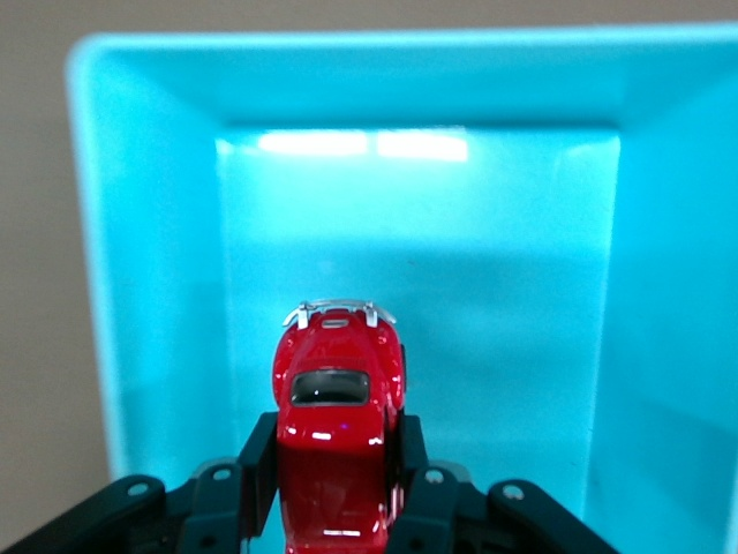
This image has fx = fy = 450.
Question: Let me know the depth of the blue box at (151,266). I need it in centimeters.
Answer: 19.2

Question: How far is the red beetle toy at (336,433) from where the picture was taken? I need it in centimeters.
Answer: 12.8

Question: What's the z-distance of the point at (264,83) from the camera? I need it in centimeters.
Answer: 17.3

